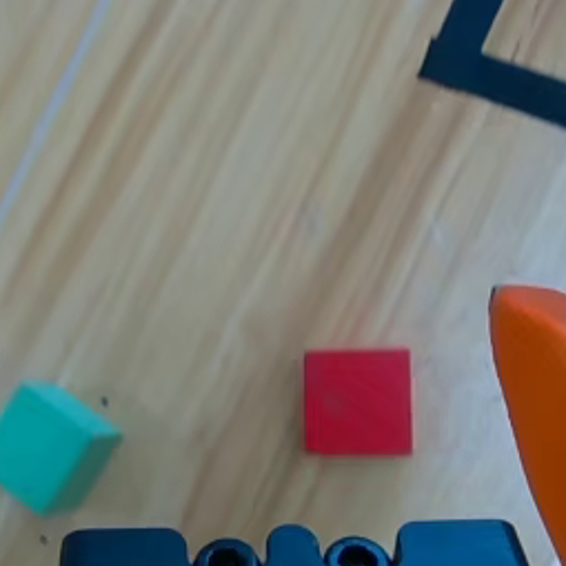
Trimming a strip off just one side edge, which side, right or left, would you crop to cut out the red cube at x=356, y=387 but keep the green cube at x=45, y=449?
right
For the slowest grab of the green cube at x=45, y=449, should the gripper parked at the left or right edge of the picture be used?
right
